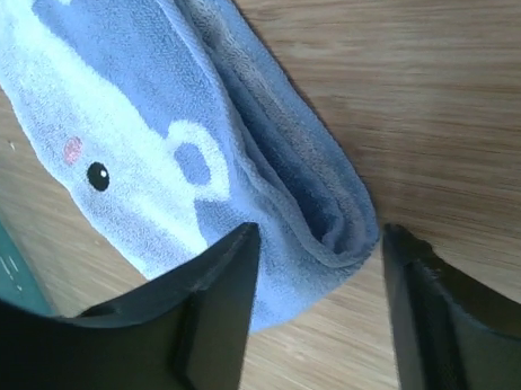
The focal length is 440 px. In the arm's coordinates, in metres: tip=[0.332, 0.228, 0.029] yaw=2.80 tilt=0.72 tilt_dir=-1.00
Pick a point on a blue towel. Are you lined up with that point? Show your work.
Blue towel: at (151, 102)
Going straight down, the gripper lands at: (319, 236)
Error right in the picture: about -0.078 m
Error up in the picture: about 0.035 m
Picture right, in the arm's axes = (cos(yaw), sin(yaw)) = (cos(2.80), sin(2.80)) = (-0.942, 0.335)
Picture up, in the arm's axes = (-sin(yaw), cos(yaw)) = (-0.335, -0.942)
Move = error right * picture right + error up * picture up = -0.078 * (-0.942, 0.335) + 0.035 * (-0.335, -0.942) = (0.062, -0.059) m
Goal = tip + move = (0.332, 0.228) + (0.062, -0.059) = (0.394, 0.169) m
Distance to move = sqrt(0.062^2 + (-0.059)^2) = 0.086 m
Lined up (within 0.02 m)? 0.086 >= 0.02, so no
